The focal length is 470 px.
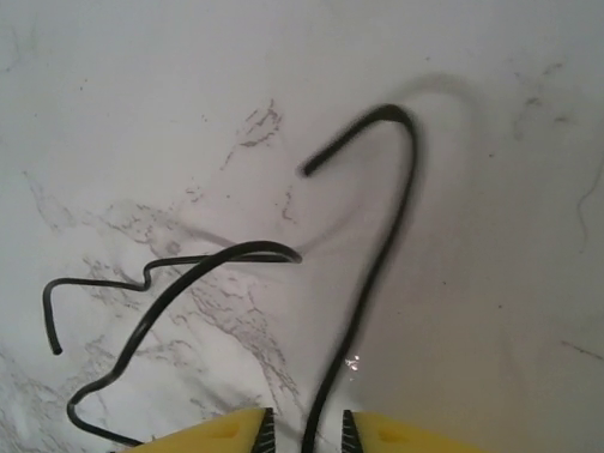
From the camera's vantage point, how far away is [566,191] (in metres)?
0.074

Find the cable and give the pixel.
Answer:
[403, 199]

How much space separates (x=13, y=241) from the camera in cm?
18.8

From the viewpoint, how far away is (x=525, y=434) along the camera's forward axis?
8.0 centimetres

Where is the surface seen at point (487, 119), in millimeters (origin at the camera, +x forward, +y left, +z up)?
(80, -31, 18)

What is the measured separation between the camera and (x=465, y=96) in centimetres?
8.2

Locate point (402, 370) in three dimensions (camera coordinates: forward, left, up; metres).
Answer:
(0.093, -0.020, -0.029)

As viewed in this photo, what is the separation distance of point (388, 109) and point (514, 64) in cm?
2.3

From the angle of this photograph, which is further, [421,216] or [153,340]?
[153,340]

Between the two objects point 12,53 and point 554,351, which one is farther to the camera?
point 12,53

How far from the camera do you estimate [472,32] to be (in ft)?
0.265

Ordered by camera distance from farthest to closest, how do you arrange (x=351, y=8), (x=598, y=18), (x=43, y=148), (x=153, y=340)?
1. (x=43, y=148)
2. (x=153, y=340)
3. (x=351, y=8)
4. (x=598, y=18)

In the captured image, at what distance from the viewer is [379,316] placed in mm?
95

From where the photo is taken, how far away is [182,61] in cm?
12.3

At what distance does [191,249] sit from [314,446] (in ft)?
0.193

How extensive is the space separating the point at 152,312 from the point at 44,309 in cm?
6.7

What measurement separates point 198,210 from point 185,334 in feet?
0.118

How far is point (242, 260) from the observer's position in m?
0.116
